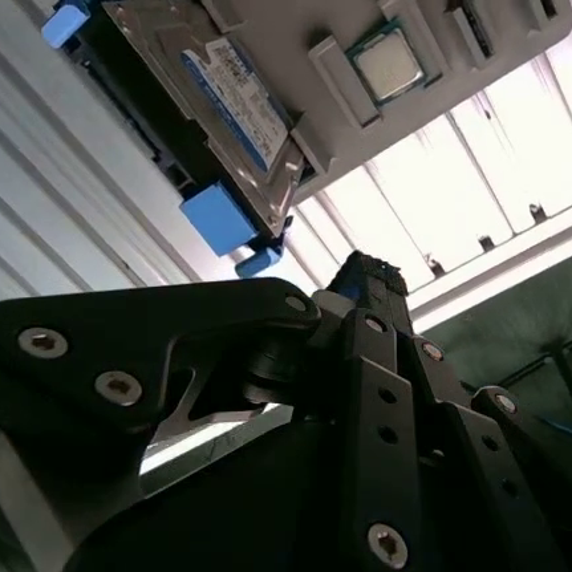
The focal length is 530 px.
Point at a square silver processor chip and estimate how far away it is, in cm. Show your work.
Location: (386, 63)
Edges: (373, 38), (402, 92)
Span in the image = √((402 − 373)² + (92 − 38)²) = 61 px
Physical span ≈ 3.4 cm
Depth = focal length × physical span / span in the image = 530 × 3.4 / 61 = 29.5 cm
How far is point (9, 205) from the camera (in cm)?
38.2
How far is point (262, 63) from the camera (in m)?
0.32
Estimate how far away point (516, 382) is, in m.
1.46
